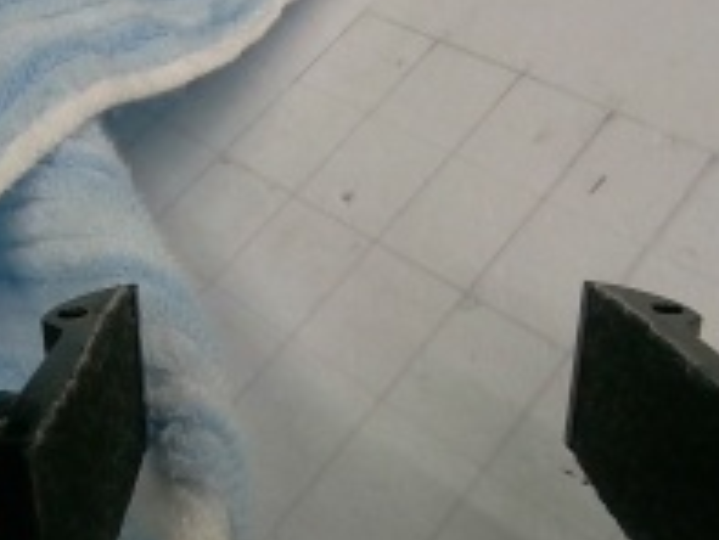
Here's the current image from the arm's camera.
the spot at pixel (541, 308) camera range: 13.4 cm.
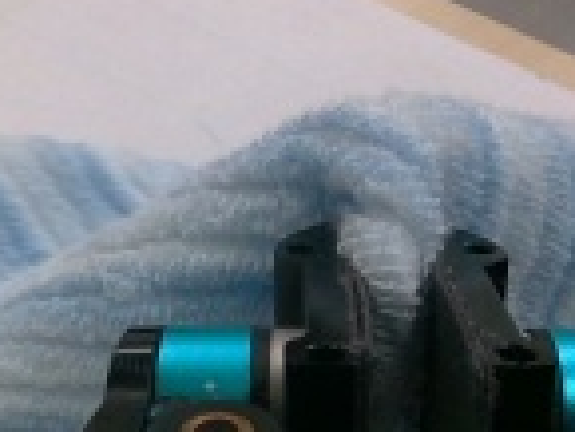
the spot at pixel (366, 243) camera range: 10.5 cm.
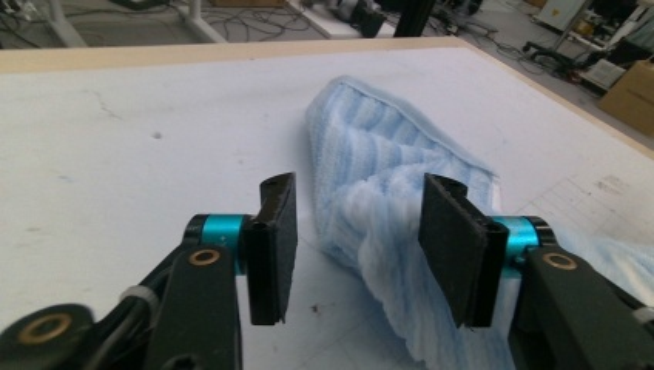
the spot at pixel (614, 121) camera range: 239.7 cm.
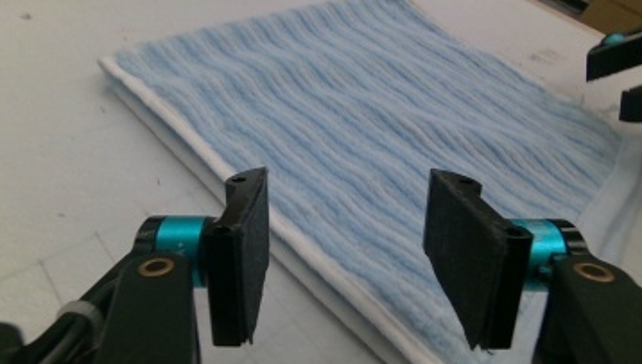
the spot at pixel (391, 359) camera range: 14.1 cm.
